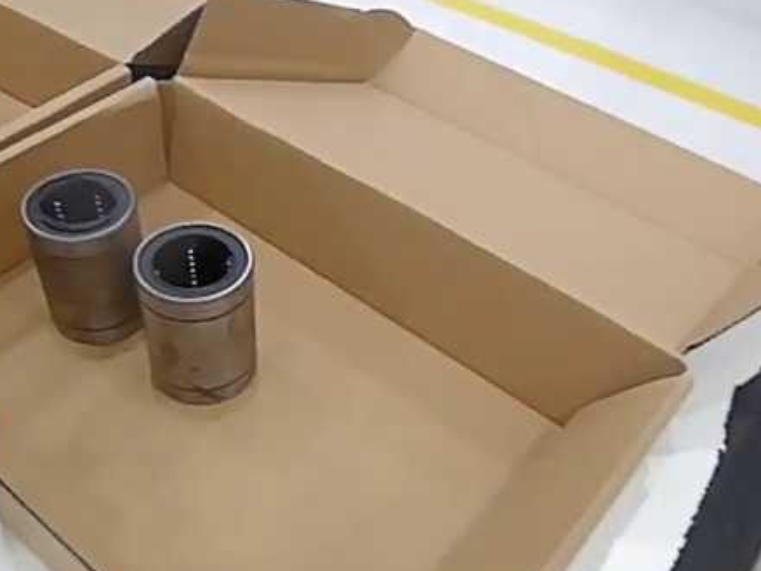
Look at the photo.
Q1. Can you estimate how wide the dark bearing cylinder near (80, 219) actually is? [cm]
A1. about 4.7 cm

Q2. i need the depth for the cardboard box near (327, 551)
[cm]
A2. about 35.3 cm

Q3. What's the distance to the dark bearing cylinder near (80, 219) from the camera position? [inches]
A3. about 15.8 in

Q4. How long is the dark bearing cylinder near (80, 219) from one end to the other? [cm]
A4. about 8.3 cm

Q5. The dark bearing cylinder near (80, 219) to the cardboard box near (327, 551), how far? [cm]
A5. about 19.7 cm

